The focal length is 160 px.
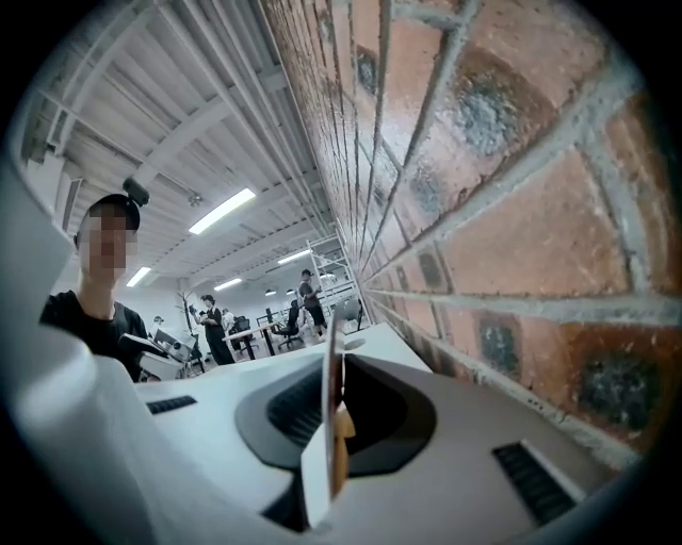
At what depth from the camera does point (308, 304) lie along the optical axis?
3277 mm

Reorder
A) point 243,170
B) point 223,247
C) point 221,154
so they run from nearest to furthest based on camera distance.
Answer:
point 221,154
point 243,170
point 223,247

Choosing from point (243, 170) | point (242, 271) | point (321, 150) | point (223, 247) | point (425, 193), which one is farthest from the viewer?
point (242, 271)

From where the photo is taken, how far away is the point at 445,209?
98mm

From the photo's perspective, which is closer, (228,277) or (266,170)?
(266,170)

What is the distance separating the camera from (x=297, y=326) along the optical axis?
144.03 inches

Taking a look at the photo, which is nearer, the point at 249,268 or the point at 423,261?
the point at 423,261

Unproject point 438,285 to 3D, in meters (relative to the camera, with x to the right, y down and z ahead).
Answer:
(0.098, 0.014, 0.146)

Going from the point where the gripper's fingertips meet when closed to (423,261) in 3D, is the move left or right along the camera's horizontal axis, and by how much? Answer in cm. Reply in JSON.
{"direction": "right", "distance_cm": 9.7}

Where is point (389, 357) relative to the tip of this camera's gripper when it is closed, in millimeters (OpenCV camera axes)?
(85, 82, 127)

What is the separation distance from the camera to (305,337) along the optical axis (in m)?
3.832

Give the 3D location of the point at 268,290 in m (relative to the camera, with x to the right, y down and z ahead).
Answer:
(-2.061, 0.508, 4.336)

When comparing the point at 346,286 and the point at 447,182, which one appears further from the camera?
the point at 346,286

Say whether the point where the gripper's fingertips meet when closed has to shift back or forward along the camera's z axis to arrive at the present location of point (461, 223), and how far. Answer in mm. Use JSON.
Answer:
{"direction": "back", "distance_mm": 19}

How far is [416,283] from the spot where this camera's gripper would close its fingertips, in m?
0.152

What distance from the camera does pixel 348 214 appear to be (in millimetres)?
632

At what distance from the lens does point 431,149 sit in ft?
0.272

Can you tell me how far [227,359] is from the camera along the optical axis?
2.398 meters

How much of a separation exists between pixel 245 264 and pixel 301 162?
3.297 metres

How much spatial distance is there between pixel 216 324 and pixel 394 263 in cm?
326.9

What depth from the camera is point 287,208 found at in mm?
3084

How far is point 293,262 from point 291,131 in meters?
3.190

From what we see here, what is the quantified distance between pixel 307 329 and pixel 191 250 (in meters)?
3.305

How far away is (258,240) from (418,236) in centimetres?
435.5

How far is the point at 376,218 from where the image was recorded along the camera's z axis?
0.281 meters

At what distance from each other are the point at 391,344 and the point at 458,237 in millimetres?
240

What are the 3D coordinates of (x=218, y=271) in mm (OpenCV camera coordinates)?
(-3457, -8, 3954)
